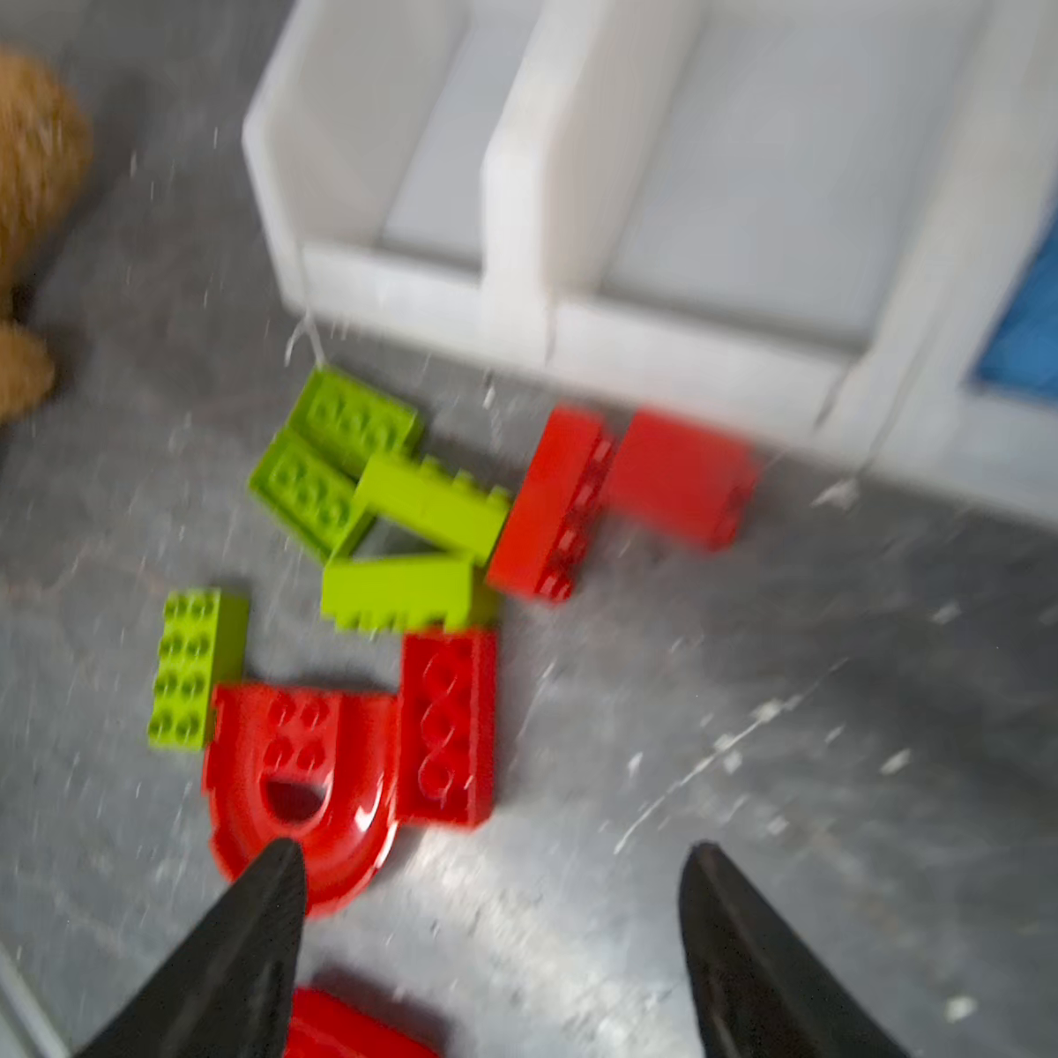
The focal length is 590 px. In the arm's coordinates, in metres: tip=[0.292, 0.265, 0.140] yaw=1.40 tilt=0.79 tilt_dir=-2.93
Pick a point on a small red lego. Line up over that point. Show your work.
Small red lego: at (681, 479)
Spot straight below the gripper: (620, 772)
Gap right in the image ≈ 0.030 m
Gap up in the image ≈ 0.087 m
Image right, in the arm's axes = (cos(yaw), sin(yaw)) = (cos(1.40), sin(1.40)) = (0.170, 0.985)
Image up, in the arm's axes = (-sin(yaw), cos(yaw)) = (-0.985, 0.170)
Move = gap right * image right + gap up * image up = 0.030 * (0.170, 0.985) + 0.087 * (-0.985, 0.170) = (-0.081, 0.044) m
Goal = tip + move = (0.292, 0.265) + (-0.081, 0.044) = (0.211, 0.309) m
Length of the move = sqrt((-0.081)^2 + 0.044^2) = 0.092 m
Lined up before moving (within 0.02 m)? 0.092 >= 0.02, so no
